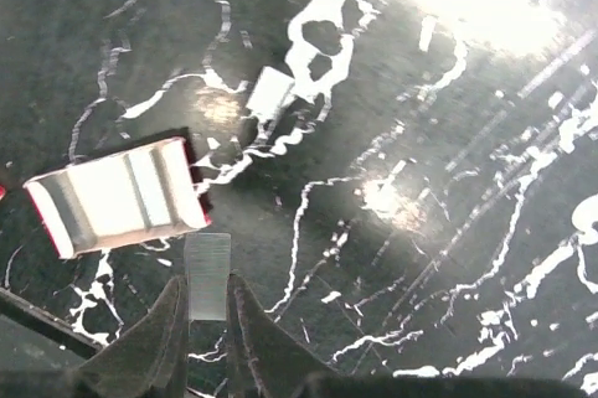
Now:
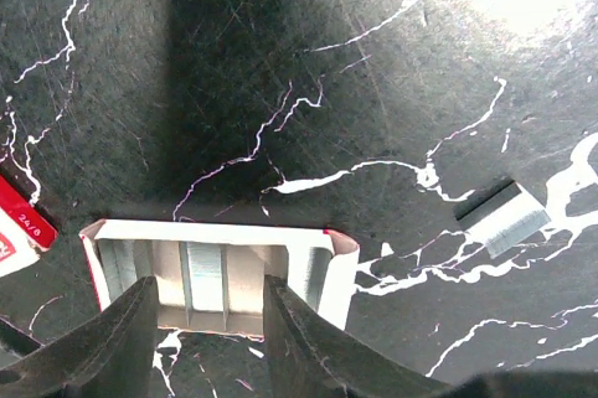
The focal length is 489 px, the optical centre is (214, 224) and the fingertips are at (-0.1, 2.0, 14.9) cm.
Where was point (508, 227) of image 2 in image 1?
[280, 101]
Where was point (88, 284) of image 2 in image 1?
[36, 230]
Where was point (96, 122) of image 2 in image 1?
[6, 100]
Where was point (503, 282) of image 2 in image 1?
[303, 147]
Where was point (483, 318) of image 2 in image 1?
[305, 182]
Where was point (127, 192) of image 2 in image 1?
[38, 147]
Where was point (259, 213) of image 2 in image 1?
[123, 138]
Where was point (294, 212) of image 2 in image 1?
[144, 130]
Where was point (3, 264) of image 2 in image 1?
out of view
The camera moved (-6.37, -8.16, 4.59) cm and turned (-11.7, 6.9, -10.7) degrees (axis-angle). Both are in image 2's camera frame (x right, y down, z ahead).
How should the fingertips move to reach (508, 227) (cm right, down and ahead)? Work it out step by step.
Match in image 1: (280, 101)
Lens distortion: small
With the camera's turn undone = (280, 101) rotated by (11.7, -6.9, 10.7) degrees = (256, 0)
Parallax in x = 256 - 508 = -252 px
Pixels from centre = 256 - 214 = 42 px
Depth = (focal length * move right - pixels from centre * move ahead) / parallax = (489 * (-6.37) - 42 * 4.59) / (-252) = (-3114.93 - 192.78) / (-252) = -3307.71 / (-252) = 13.1 cm
Right of the camera = (x - centre x) * depth / focal length = (508 - 214) * 13.1 / 489 = 7.9 cm
Down from the camera = (y - centre y) * depth / focal length = (227 - 224) * 13.1 / 489 = 0.1 cm
From the fingertips = (right, down, depth) - fingertips = (7.9, 0.1, 13.1) - (-0.1, 2.0, 14.9) = (8.0, -1.9, -1.8) cm
Between the fingers? no
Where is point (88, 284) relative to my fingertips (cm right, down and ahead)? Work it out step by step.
Match in image 1: (36, 230)
Lens distortion: small
With the camera's turn undone = (36, 230) rotated by (11.7, -6.9, 10.7) degrees = (-28, 85)
Parallax in y = 85 - 284 = -199 px
Pixels from centre = 85 - 224 = -139 px
Depth = (focal length * move down - pixels from centre * move ahead) / parallax = (489 * (-8.16) - (-139) * 4.59) / (-199) = (-3990.24 - (-638.01)) / (-199) = -3352.23 / (-199) = 16.8 cm
Right of the camera = (x - centre x) * depth / focal length = (88 - 214) * 16.8 / 489 = -4.3 cm
Down from the camera = (y - centre y) * depth / focal length = (284 - 224) * 16.8 / 489 = 2.1 cm
From the fingertips = (right, down, depth) - fingertips = (-4.3, 2.1, 16.8) - (-0.1, 2.0, 14.9) = (-4.2, 0.1, 1.9) cm
Between the fingers? maybe
